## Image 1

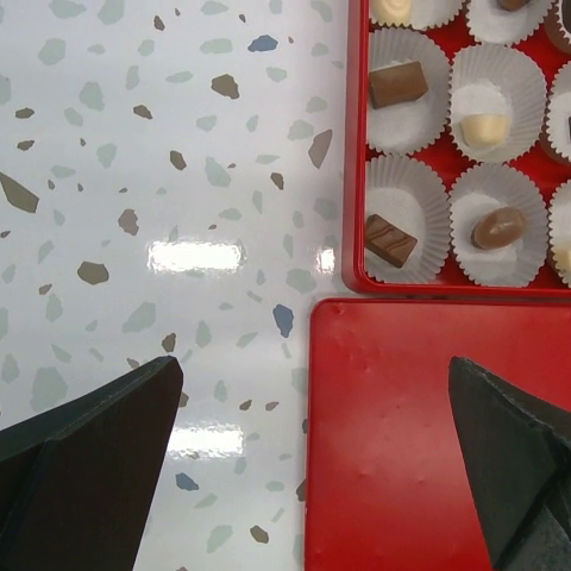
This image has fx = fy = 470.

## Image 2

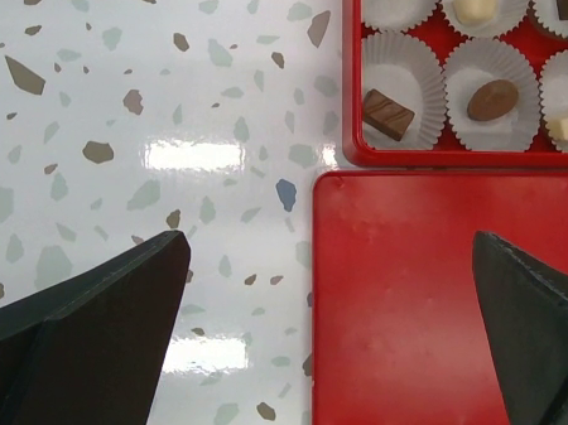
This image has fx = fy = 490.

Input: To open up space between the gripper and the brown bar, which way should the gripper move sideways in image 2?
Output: left
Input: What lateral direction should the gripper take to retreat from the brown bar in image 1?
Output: left
